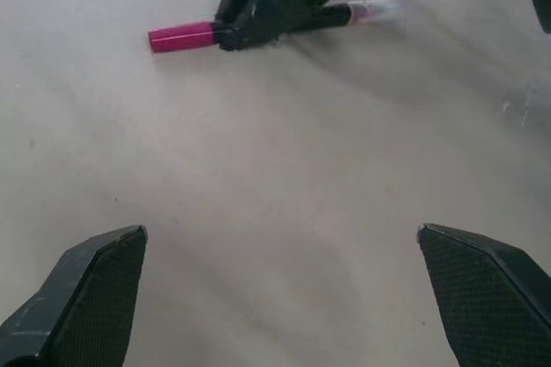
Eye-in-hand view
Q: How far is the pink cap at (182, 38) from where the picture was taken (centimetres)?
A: roughly 18.2 cm
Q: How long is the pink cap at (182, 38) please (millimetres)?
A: roughly 32 mm
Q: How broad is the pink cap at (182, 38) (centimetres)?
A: roughly 1.3 cm
